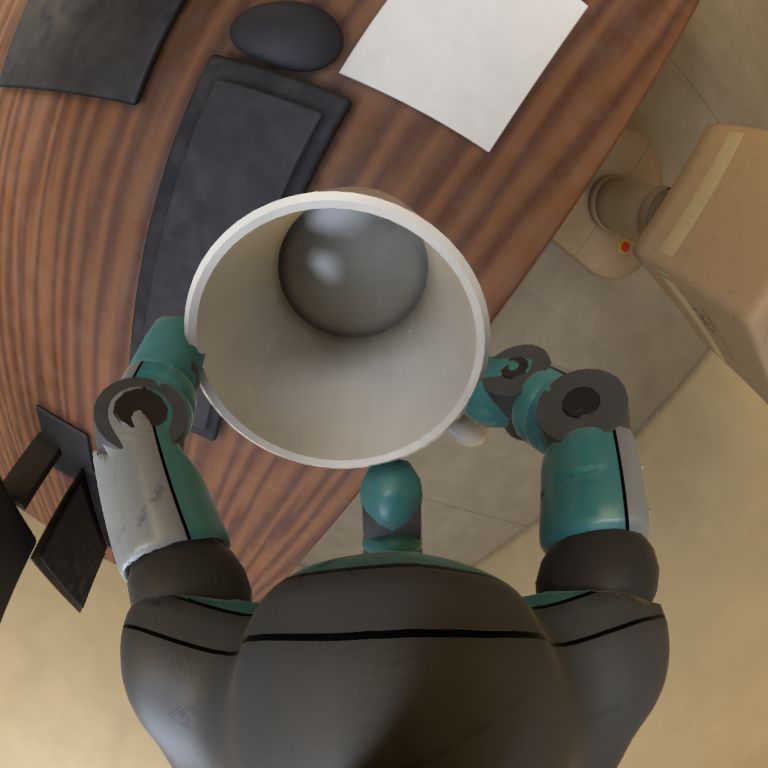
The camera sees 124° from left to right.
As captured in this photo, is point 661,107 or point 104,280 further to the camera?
point 661,107

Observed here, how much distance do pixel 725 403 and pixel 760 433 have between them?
264 millimetres

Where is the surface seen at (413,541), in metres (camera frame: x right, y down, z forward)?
(0.011, 0.057, 0.120)

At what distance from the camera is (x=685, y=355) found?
4.477 ft

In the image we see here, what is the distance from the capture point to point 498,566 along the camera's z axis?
87.38 inches

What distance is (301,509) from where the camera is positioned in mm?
740

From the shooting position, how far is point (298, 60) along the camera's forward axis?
268 millimetres

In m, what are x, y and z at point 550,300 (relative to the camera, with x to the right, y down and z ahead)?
(0.636, -0.319, 1.233)

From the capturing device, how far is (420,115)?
1.070ft

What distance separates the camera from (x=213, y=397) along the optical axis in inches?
4.04

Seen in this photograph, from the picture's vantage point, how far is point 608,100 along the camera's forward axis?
28.8cm

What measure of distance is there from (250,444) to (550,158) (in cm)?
66.0

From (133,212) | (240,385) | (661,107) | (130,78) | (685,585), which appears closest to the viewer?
(240,385)

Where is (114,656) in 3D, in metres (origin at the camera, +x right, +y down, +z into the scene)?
(-1.581, 1.598, 1.211)

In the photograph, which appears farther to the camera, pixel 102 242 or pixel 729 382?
pixel 729 382

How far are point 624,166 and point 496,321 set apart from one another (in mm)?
736

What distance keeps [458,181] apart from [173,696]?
462 mm

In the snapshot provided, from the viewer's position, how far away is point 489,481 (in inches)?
72.31

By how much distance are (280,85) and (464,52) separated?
0.211 meters

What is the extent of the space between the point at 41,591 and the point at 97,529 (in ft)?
4.833

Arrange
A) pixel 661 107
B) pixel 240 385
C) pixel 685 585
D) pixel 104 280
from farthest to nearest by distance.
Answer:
pixel 685 585 → pixel 661 107 → pixel 104 280 → pixel 240 385

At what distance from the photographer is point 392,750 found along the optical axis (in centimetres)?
1.7

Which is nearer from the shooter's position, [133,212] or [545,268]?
[133,212]
